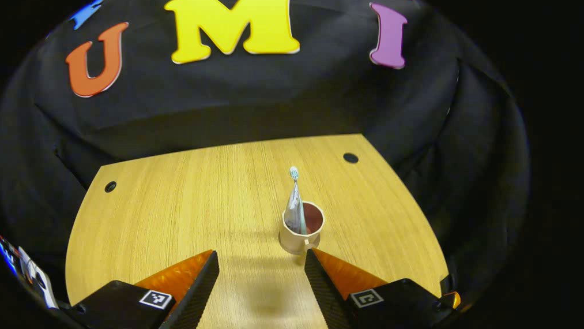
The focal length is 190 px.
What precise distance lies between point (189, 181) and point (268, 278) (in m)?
0.289

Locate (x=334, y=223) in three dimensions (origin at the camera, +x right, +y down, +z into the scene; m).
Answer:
(0.082, 0.122, 0.322)

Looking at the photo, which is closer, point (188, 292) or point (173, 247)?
point (188, 292)

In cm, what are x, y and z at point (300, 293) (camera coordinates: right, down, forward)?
(2.1, 21.4, 21.1)

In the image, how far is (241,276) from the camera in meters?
0.227

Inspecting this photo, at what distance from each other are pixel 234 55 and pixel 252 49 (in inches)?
1.45

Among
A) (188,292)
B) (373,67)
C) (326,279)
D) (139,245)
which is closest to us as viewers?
(188,292)

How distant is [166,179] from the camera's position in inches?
14.27

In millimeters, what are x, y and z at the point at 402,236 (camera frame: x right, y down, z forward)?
(231, 155, 300)

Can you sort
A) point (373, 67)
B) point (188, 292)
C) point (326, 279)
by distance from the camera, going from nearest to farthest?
point (188, 292), point (326, 279), point (373, 67)

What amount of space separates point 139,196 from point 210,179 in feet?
0.614

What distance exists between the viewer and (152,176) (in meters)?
0.364

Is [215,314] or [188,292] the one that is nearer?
[188,292]

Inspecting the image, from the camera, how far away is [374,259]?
0.265 meters

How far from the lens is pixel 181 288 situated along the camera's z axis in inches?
2.42

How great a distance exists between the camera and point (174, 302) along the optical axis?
0.154 feet

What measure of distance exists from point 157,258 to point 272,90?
0.445 metres

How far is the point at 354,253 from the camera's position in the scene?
0.901 ft

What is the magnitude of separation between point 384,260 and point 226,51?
0.529 m

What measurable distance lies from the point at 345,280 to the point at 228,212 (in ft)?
0.941

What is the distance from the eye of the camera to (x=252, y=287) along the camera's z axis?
211mm

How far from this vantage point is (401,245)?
0.283 m

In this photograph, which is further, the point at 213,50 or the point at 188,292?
the point at 213,50
